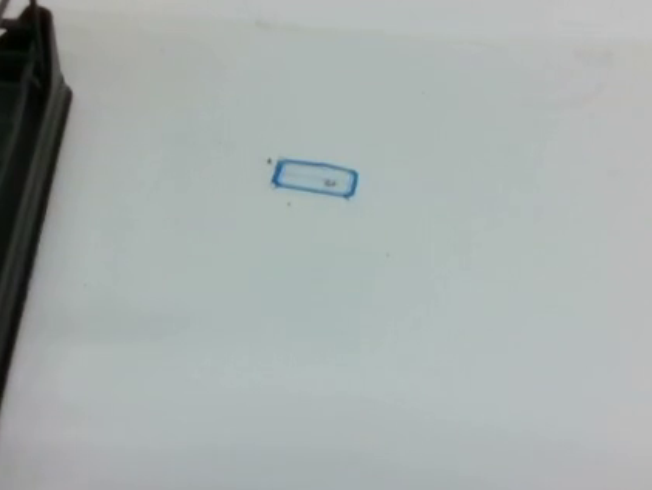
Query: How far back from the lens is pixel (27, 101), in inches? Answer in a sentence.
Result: The camera is separated from pixel (27, 101) by 16 inches.
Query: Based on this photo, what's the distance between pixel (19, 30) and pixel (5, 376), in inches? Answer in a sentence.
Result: Between pixel (19, 30) and pixel (5, 376), the distance is 7 inches.
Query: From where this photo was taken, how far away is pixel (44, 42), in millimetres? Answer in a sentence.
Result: Pixel (44, 42) lies at roughly 425 millimetres from the camera.
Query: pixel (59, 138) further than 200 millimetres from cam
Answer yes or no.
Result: Yes
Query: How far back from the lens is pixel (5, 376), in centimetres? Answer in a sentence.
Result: From where the picture was taken, pixel (5, 376) is about 32 centimetres away.
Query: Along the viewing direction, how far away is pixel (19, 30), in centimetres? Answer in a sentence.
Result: The estimated depth of pixel (19, 30) from the camera is 43 centimetres.
